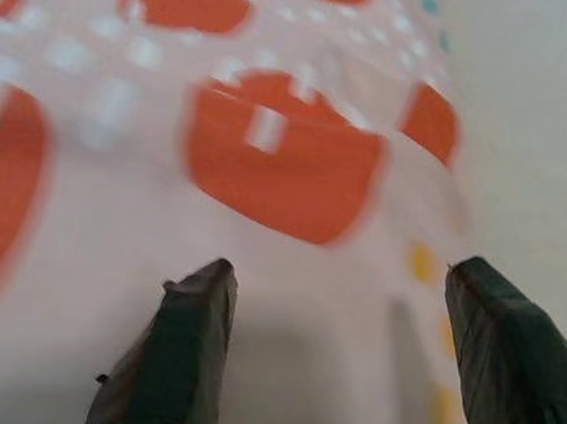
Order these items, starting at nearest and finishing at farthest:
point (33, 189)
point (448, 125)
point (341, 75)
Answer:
1. point (33, 189)
2. point (341, 75)
3. point (448, 125)

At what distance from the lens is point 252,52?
0.562ft

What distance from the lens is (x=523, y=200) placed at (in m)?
0.29

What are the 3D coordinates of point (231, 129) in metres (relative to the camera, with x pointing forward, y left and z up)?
(0.149, 0.015, 0.023)

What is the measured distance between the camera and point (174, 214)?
130 millimetres

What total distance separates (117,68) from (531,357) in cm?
12.3

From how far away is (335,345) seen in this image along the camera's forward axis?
13.0 cm

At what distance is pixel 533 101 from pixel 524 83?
0.02 m

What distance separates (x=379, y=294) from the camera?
0.14 metres

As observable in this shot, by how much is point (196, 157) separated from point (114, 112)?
0.076ft

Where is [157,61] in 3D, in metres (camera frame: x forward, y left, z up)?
(0.152, 0.036, 0.043)

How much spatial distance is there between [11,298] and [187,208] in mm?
44

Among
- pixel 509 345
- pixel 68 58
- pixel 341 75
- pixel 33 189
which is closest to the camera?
pixel 509 345

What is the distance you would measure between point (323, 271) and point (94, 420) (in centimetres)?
7.9

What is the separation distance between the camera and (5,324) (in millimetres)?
103

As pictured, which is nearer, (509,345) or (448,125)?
(509,345)

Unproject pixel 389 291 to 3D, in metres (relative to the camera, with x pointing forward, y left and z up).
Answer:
(0.144, -0.029, -0.022)

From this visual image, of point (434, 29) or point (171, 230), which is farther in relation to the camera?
point (434, 29)

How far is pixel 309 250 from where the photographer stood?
141 mm

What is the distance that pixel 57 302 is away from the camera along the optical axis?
108 mm

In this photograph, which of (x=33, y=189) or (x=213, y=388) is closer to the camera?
(x=213, y=388)

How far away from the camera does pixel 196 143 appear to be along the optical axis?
5.57 inches
